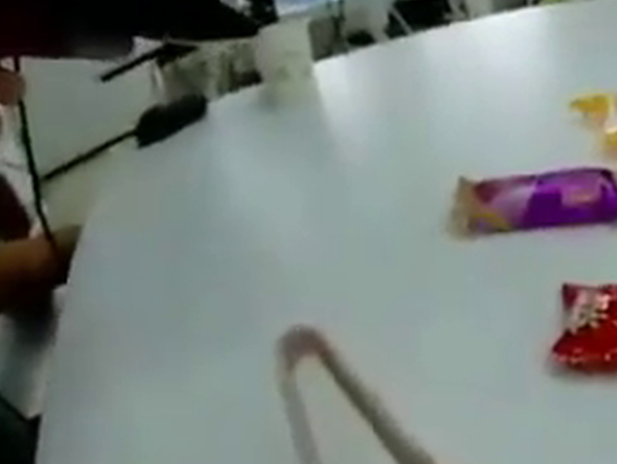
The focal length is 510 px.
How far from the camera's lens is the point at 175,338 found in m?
0.23

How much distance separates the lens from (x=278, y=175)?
1.179 ft

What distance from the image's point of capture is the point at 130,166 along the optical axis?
0.53m

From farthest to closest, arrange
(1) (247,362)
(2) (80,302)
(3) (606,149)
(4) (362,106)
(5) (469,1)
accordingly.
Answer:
(5) (469,1)
(4) (362,106)
(2) (80,302)
(3) (606,149)
(1) (247,362)

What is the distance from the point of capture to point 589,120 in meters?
0.29

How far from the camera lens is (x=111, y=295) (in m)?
0.29

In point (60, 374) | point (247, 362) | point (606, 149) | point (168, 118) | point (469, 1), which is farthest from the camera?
point (469, 1)

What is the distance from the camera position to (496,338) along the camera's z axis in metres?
0.17

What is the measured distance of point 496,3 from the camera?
12.942 feet

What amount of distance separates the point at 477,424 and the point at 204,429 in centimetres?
9.8

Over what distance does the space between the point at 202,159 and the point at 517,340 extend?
360mm

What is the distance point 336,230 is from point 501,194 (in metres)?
0.09

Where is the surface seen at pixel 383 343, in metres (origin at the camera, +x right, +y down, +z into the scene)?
(0.027, 0.041, 0.184)

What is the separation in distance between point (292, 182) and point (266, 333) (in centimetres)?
14.9

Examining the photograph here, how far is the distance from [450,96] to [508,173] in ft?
0.55

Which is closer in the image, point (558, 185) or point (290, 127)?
point (558, 185)

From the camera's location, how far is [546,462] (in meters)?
0.12

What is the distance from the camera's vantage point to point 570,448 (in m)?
0.12

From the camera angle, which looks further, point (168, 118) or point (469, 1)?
point (469, 1)

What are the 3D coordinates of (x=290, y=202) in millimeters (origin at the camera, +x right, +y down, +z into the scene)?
(-11, -18, 315)

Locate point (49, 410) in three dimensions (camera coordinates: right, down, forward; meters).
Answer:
(-0.131, 0.081, 0.214)

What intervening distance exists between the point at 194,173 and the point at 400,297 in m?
0.28

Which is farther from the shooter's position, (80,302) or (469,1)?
(469,1)
